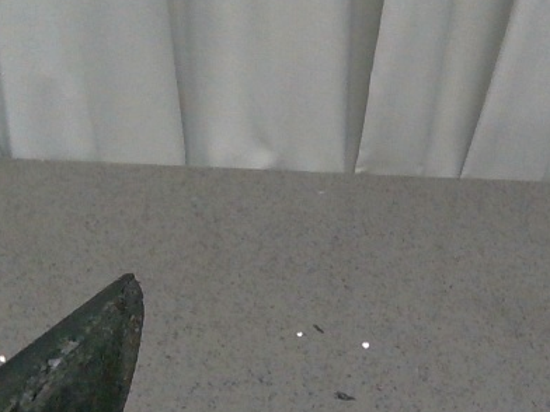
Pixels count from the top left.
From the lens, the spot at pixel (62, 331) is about 8.4 cm away.
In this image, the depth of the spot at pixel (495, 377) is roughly 41.7 cm.
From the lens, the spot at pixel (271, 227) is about 57.0 cm away.
